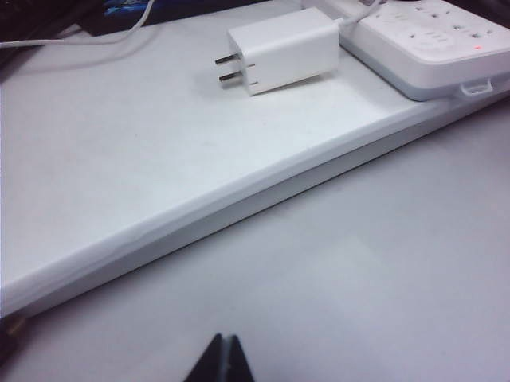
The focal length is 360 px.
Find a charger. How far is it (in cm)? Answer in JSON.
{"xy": [287, 49], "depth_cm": 23.4}
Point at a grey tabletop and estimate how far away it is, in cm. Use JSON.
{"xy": [358, 263], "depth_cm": 20.8}
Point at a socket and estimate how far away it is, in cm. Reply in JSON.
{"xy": [433, 44], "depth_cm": 23.0}
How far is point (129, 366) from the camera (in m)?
0.171
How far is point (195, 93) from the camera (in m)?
0.248
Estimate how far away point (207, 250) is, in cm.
21.5
